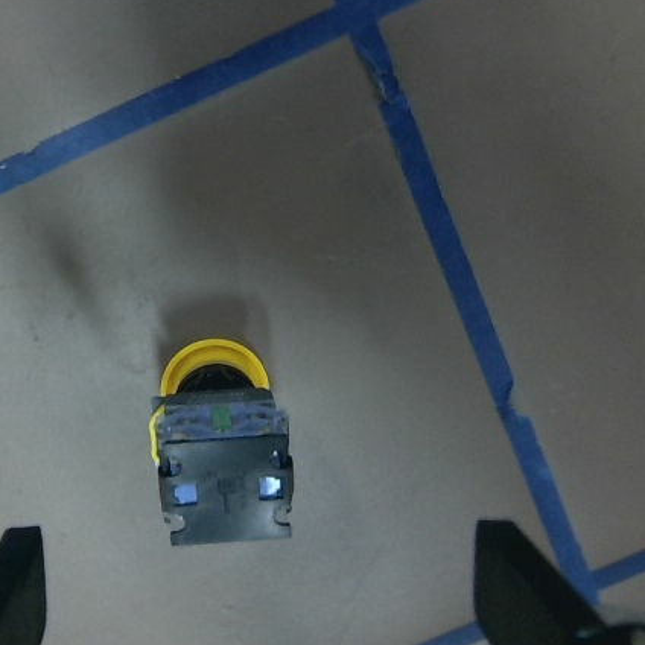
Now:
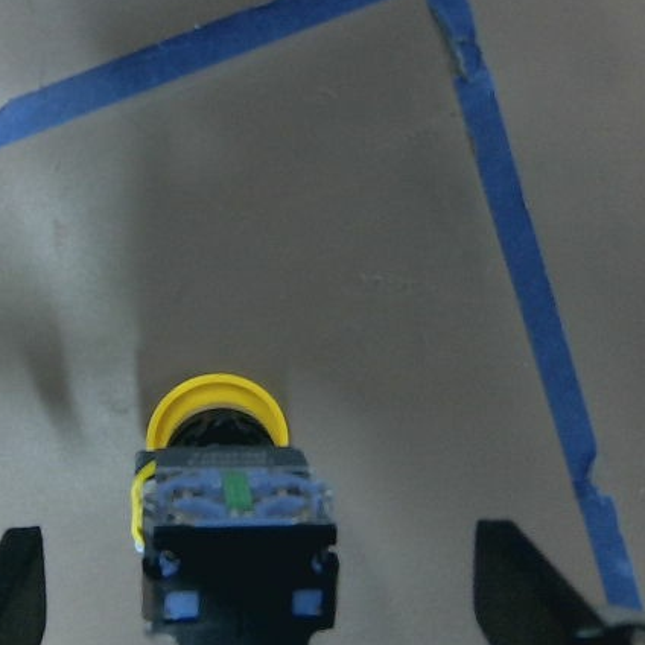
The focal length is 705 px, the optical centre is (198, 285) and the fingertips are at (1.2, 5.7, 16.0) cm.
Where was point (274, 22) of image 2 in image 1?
[237, 69]
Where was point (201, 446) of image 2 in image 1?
[198, 391]
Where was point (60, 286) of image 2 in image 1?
[86, 280]
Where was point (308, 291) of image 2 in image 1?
[278, 270]
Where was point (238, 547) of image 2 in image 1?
[221, 452]
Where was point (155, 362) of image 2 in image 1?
[167, 329]
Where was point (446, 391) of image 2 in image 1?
[391, 341]
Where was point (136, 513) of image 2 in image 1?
[153, 442]
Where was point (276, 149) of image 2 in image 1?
[245, 165]
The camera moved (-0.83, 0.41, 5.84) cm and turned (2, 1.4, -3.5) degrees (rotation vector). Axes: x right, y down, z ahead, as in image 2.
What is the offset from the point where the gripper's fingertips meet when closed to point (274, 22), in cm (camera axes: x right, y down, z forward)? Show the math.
Same point in image 1: (237, 69)
Lens distortion: small
Corrected for the turn = (237, 69) rotated by (-2, -1.4, 3.5) degrees = (232, 98)
Shift in y = 98 - 22 = 76 px
Pixels from centre = 98 - 285 = -187 px
Depth = (focal length · move down - pixels from centre · move ahead) / shift = (705 · 0.41 - (-187) · 5.84) / 76 = (289.05 - (-1092.08)) / 76 = 1381.13 / 76 = 18.2 cm
Right of the camera = (x - centre x) · depth / focal length = (274 - 198) · 18.2 / 705 = 2.0 cm
Down from the camera = (y - centre y) · depth / focal length = (22 - 285) · 18.2 / 705 = -6.8 cm
Offset = (right, down, depth) - fingertips = (2.0, -6.8, 18.2) - (1.2, 5.7, 16.0) = (0.8, -12.5, 2.2) cm
Between the fingers? no
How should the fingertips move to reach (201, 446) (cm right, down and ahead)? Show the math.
Same point in image 1: (198, 391)
Lens distortion: small
Corrected for the turn = (198, 391) rotated by (-2, -1.4, 3.5) degrees = (173, 416)
Shift in y = 416 - 446 = -30 px
Pixels from centre = 416 - 285 = 131 px
Depth = (focal length · move down - pixels from centre · move ahead) / shift = (705 · 0.41 - 131 · 5.84) / (-30) = (289.05 - 765.04) / (-30) = -475.99 / (-30) = 15.9 cm
Right of the camera = (x - centre x) · depth / focal length = (201 - 198) · 15.9 / 705 = 0.1 cm
Down from the camera = (y - centre y) · depth / focal length = (446 - 285) · 15.9 / 705 = 3.6 cm
Offset = (right, down, depth) - fingertips = (0.1, 3.6, 15.9) - (1.2, 5.7, 16.0) = (-1.1, -2.1, -0.1) cm
Between the fingers? no
